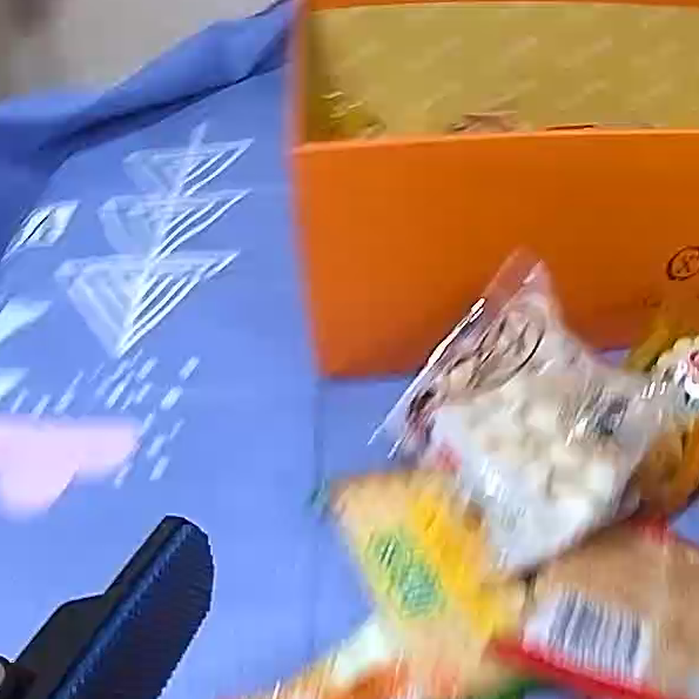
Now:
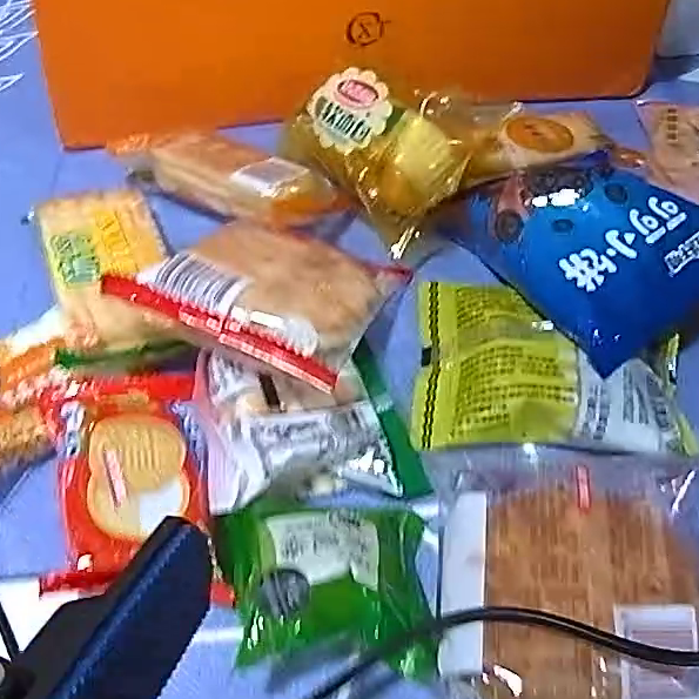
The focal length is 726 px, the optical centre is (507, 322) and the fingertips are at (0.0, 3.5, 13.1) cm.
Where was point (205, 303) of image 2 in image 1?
[617, 668]
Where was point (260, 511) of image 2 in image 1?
out of view
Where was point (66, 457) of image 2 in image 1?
out of view
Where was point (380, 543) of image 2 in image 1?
out of view
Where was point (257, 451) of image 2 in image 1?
out of view
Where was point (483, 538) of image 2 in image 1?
out of view
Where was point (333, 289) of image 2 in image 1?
out of view
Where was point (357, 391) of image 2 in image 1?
out of view
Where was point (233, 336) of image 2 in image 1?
out of view
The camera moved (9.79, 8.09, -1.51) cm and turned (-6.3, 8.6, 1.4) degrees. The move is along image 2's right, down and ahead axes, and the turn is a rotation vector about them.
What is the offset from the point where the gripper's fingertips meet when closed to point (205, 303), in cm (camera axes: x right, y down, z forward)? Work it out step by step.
Match in image 1: (617, 668)
Lens distortion: too large to triangulate
Depth by eye ≈ 20.8 cm
Right of the camera ≈ -9.2 cm
Down from the camera ≈ -0.6 cm
From the fingertips = (right, down, depth) − fingertips = (-9.2, -0.6, 20.8) − (0.0, 3.5, 13.1) = (-9.2, -4.1, 7.7) cm
Between the fingers? no
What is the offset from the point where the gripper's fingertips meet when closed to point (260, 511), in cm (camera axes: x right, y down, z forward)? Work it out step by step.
Match in image 1: out of view, so can't triangulate
Depth by eye ≈ 19.0 cm
Right of the camera ≈ -6.9 cm
Down from the camera ≈ 5.3 cm
From the fingertips = (right, down, depth) − fingertips = (-6.9, 5.3, 19.0) − (0.0, 3.5, 13.1) = (-6.9, 1.8, 5.9) cm
Between the fingers? no
